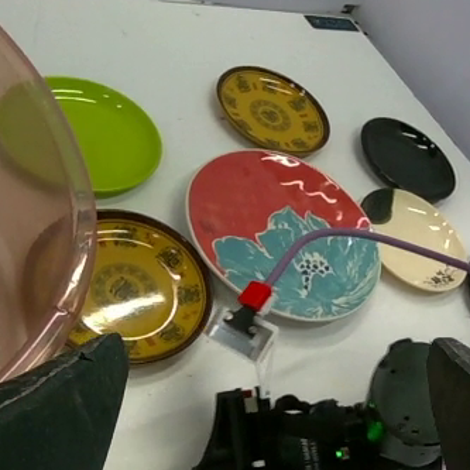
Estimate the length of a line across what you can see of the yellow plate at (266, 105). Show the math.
Physical span: about 15.1 cm
Edge pixels: (219, 79), (325, 143)
Apparent span = sqrt((325 - 219)^2 + (143 - 79)^2) = 124 px
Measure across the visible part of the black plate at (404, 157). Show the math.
Physical span: about 14.5 cm
Edge pixels: (369, 122), (443, 197)
Apparent span = sqrt((443 - 369)^2 + (197 - 122)^2) = 105 px
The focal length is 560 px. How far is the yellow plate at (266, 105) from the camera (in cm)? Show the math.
Depth = focal length * physical span / apparent span = 560 * 15.1 / 124 = 68.2 cm
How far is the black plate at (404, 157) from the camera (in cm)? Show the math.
Depth = focal length * physical span / apparent span = 560 * 14.5 / 105 = 77.3 cm
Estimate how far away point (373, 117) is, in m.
0.80
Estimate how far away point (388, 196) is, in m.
0.69
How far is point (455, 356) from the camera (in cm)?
12.5
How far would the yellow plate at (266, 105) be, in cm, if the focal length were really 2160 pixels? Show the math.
Depth = focal length * physical span / apparent span = 2160 * 15.1 / 124 = 263.0 cm
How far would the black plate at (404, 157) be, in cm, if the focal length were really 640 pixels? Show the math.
Depth = focal length * physical span / apparent span = 640 * 14.5 / 105 = 88.4 cm
